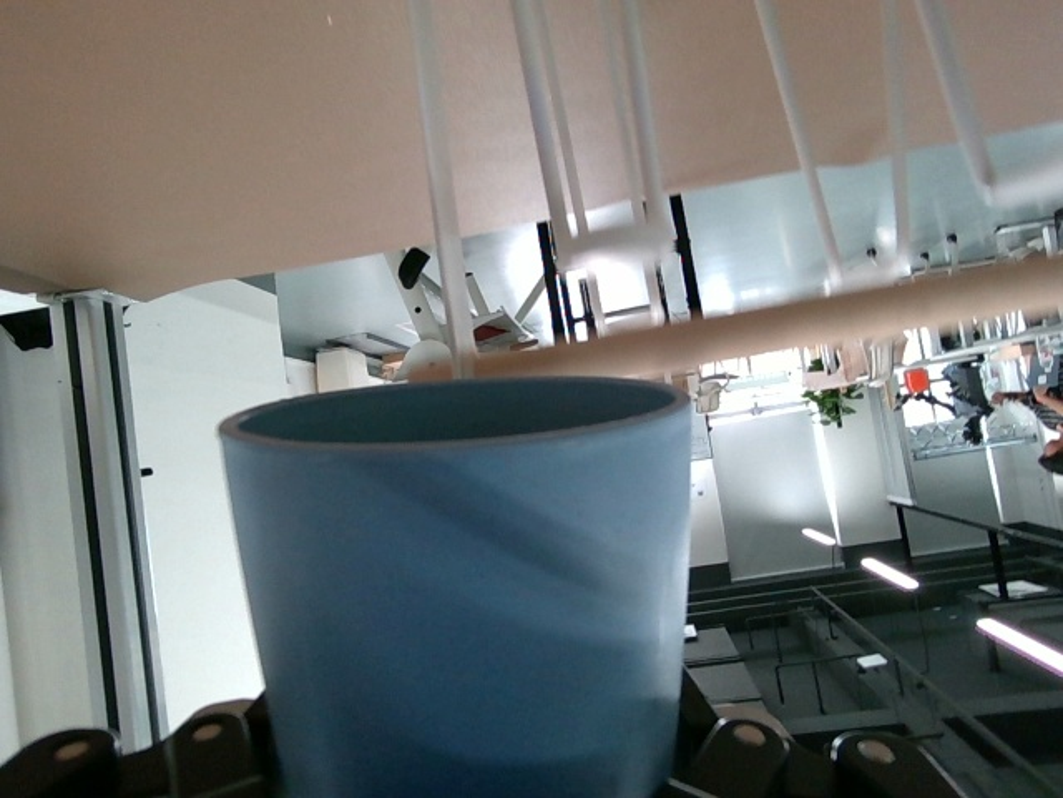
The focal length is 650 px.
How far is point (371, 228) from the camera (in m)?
0.493
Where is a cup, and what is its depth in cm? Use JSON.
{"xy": [462, 549], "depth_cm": 7.6}
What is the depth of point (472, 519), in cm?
7.6
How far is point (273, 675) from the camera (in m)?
0.092
